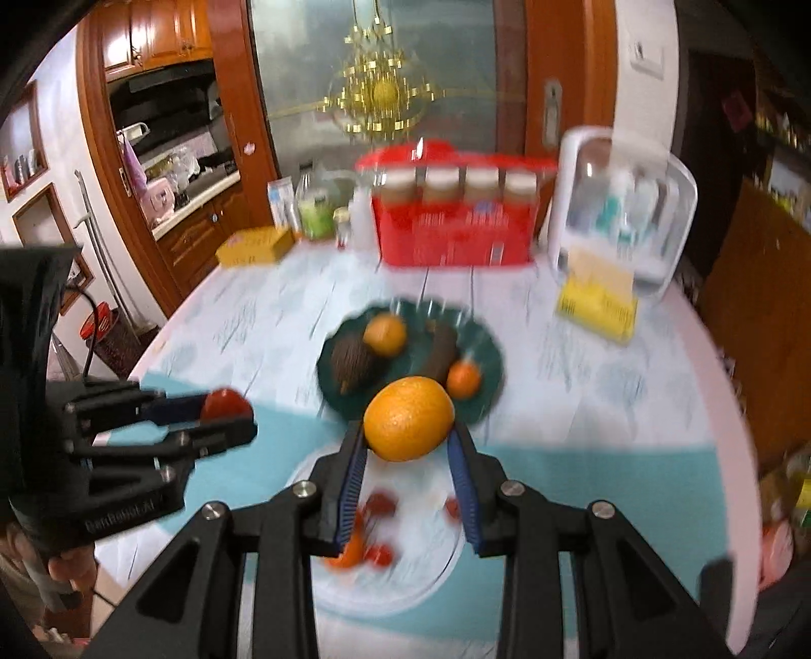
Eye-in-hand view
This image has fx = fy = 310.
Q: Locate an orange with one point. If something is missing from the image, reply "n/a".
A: (409,418)
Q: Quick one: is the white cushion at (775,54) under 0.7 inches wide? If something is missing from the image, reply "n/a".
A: n/a
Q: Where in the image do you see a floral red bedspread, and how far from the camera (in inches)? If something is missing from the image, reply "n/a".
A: n/a
